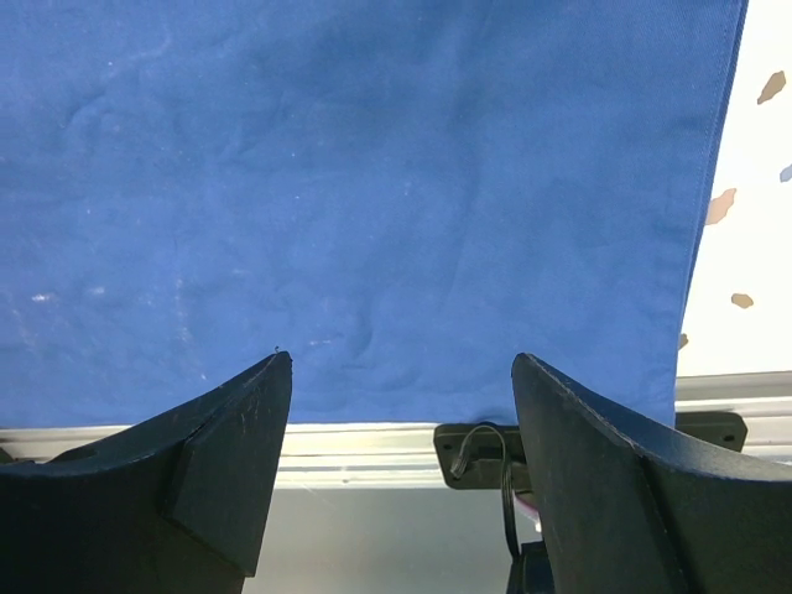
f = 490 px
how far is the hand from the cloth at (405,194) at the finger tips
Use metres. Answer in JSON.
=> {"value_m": 0.112}
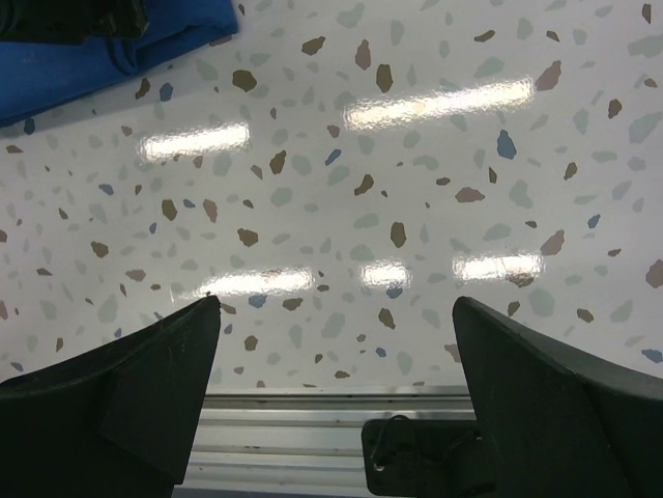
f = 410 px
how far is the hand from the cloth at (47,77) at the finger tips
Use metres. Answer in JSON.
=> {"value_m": 0.305}
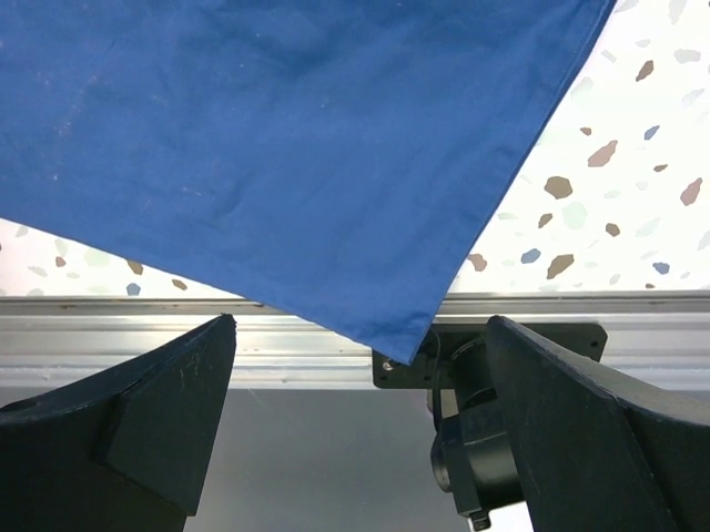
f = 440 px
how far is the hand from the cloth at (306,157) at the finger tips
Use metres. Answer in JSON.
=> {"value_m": 0.185}
